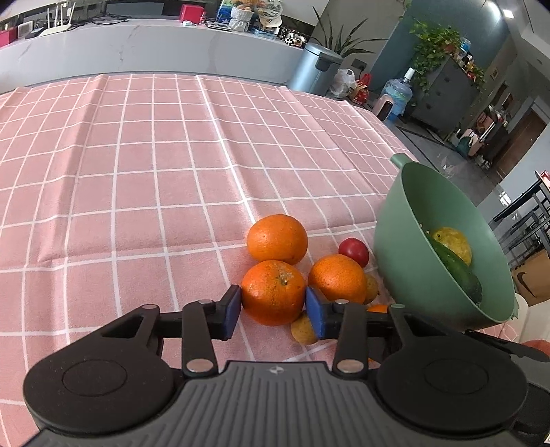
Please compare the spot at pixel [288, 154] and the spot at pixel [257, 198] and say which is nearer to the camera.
spot at pixel [257, 198]
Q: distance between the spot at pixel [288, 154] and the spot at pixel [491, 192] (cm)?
380.5
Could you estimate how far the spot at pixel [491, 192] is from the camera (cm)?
260.9
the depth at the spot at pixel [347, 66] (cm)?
191.3
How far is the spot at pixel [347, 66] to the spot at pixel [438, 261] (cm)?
237.8
